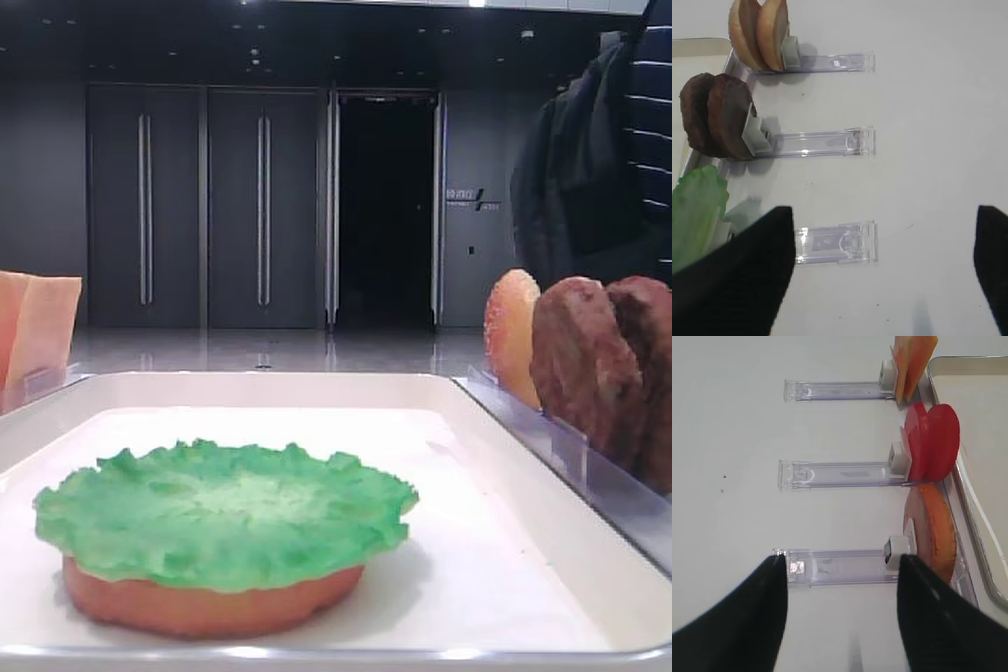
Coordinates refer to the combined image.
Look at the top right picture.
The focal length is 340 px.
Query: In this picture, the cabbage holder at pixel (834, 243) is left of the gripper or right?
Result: left
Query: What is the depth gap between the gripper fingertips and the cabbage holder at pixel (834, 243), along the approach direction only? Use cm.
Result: 17.3 cm
